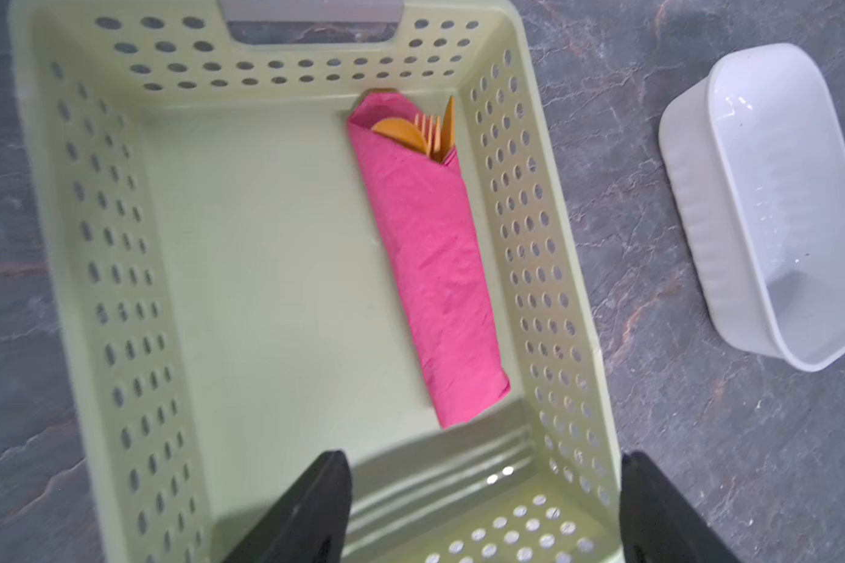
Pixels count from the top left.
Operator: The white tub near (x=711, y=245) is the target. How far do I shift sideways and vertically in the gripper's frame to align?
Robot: Right by 194mm; down by 65mm
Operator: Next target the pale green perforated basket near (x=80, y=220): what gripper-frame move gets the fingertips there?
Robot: Left by 144mm; up by 28mm; forward by 76mm
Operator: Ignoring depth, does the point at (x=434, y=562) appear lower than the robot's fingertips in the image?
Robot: Yes
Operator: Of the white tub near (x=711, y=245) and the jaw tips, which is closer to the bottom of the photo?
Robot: The jaw tips
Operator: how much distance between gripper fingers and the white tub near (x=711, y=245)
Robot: 314mm
